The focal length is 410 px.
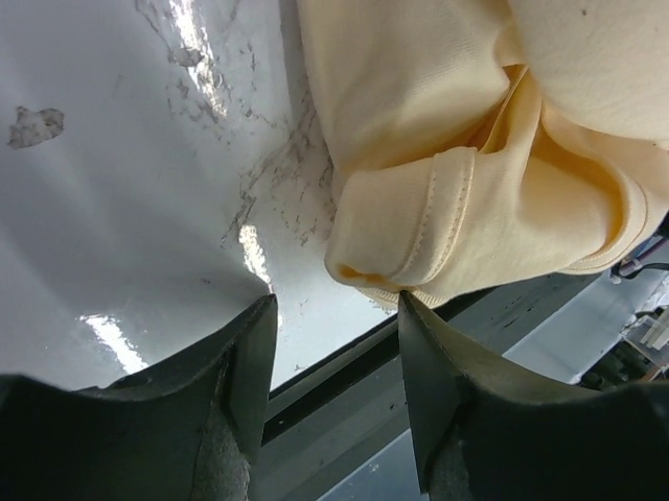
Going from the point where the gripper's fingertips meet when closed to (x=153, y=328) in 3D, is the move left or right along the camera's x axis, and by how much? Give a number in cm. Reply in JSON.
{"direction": "left", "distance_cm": 5.7}

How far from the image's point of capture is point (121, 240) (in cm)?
10.5

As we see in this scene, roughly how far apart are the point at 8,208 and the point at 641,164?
189 millimetres

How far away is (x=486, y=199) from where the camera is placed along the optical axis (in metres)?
0.10

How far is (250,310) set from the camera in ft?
0.41

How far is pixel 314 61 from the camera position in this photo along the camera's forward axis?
10.0 centimetres

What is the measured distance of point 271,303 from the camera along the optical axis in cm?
13.5

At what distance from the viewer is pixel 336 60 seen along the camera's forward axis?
0.10 metres

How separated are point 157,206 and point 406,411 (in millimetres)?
249

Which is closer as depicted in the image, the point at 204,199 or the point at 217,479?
the point at 217,479

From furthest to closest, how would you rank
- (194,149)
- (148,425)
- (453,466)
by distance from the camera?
(194,149), (453,466), (148,425)

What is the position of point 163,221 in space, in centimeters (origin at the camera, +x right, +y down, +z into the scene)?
(-4.7, -0.8, 10.9)

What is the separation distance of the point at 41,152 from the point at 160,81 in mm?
29

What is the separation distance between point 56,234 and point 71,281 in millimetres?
14

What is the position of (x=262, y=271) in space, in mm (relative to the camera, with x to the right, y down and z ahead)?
(-27, 7, 141)

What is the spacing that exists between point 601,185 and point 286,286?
0.373 ft

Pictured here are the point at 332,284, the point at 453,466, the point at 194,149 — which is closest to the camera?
the point at 453,466

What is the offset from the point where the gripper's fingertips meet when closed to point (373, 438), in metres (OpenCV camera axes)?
(0.025, 0.115, 0.141)

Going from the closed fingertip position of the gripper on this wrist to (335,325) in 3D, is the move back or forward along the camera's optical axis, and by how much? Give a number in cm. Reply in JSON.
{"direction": "forward", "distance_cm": 3.8}

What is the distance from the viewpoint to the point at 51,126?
0.271 feet

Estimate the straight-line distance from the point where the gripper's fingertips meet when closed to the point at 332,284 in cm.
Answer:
2.0

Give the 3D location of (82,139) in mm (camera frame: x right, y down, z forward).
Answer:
(-55, -24, 87)

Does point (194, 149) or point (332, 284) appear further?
point (332, 284)

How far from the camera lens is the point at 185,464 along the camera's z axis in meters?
0.06

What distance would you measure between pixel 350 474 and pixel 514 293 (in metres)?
0.18

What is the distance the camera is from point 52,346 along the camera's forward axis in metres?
0.11

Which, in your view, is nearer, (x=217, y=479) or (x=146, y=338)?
(x=217, y=479)
